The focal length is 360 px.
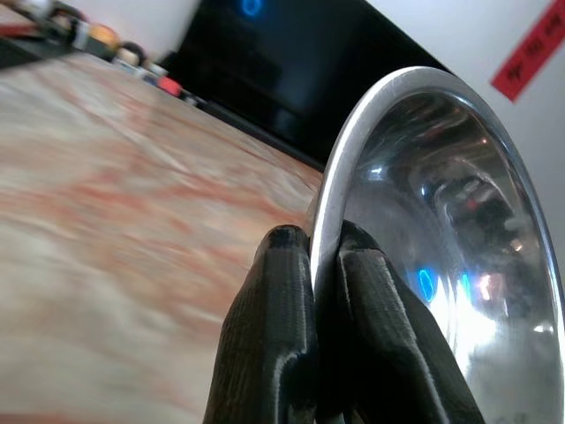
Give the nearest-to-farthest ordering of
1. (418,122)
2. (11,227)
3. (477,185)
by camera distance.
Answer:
(418,122) < (477,185) < (11,227)

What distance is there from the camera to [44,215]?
28.1cm

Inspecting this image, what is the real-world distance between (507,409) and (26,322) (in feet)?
0.815

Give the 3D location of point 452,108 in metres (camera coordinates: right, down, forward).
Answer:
(0.066, -0.041, 0.141)

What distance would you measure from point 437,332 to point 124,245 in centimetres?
29.2

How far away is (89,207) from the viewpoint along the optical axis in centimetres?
32.1

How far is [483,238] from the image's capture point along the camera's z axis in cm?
18.0

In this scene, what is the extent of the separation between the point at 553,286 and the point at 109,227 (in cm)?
31.5

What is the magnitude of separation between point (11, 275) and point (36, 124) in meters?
0.242

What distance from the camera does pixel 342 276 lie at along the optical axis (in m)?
0.071

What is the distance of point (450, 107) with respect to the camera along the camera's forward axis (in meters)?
0.141

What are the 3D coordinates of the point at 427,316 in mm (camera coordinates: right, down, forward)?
(25, 18, 63)

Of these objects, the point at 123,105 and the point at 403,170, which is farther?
the point at 123,105

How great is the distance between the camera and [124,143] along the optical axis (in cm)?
48.0

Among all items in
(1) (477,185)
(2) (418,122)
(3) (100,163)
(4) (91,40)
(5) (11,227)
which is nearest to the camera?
(2) (418,122)

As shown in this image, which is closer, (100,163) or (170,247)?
(170,247)

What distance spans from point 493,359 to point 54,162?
390 mm

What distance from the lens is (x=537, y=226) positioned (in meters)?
0.171

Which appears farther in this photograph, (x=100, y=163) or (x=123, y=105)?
(x=123, y=105)

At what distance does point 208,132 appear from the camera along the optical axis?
76.9 cm

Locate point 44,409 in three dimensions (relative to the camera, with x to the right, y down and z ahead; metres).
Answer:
(-0.115, 0.094, 0.171)

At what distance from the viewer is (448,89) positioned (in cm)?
13.2
